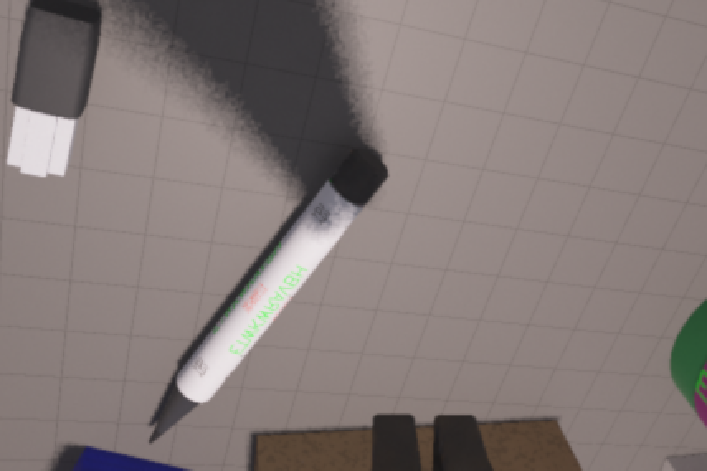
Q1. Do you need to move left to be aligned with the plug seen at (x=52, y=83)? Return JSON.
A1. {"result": true}

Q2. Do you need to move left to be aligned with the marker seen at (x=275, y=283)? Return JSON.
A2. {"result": true}

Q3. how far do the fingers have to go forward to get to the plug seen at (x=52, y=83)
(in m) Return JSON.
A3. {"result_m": 0.036}

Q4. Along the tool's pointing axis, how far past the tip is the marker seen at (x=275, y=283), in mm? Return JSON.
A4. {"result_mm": 64}

